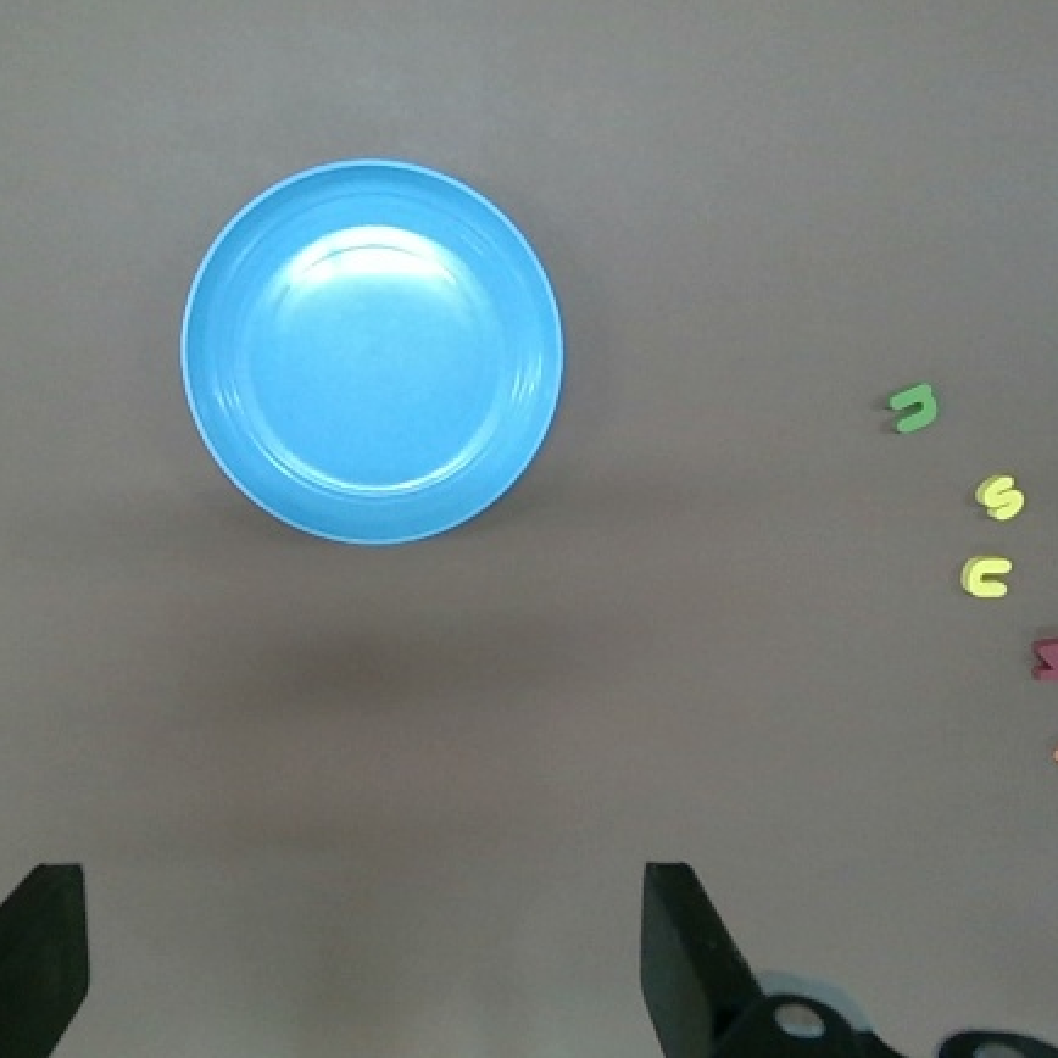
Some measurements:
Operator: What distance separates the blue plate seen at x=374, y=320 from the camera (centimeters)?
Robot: 50.3 cm.
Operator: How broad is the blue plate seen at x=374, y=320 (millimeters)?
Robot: 196 mm.
